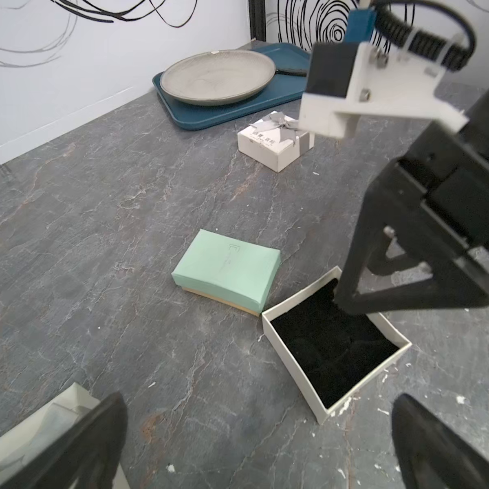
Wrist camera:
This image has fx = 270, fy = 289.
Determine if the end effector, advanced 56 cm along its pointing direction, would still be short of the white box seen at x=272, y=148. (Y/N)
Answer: N
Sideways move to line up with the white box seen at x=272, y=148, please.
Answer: right: 15 mm
